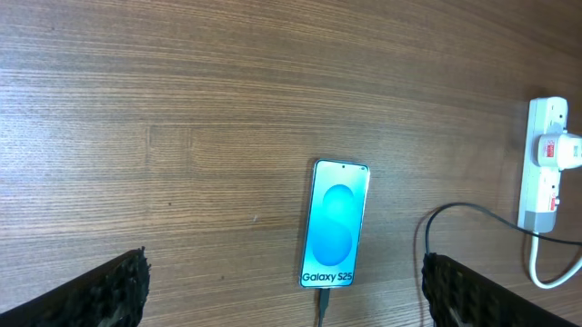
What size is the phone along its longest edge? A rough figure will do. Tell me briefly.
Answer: Physically, the phone is about 15 cm in length.
